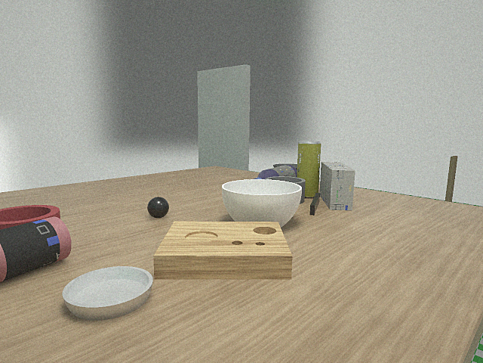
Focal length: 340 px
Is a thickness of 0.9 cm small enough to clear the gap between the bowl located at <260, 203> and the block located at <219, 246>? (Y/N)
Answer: Y.
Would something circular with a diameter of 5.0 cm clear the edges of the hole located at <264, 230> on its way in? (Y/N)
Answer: N.
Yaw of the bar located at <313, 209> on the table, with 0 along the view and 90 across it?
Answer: About 18°.
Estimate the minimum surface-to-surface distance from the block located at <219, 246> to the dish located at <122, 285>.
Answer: About 1.2 cm.
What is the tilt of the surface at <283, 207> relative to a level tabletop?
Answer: About 78°.
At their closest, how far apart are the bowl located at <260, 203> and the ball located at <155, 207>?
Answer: About 10.7 cm.
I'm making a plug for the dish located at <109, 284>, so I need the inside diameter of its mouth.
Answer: About 7.8 cm.
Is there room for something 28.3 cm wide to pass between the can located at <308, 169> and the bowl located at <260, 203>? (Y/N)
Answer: N.
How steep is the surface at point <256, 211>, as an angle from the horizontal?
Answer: About 74°.
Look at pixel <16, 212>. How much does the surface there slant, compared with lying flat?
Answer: About 89°.
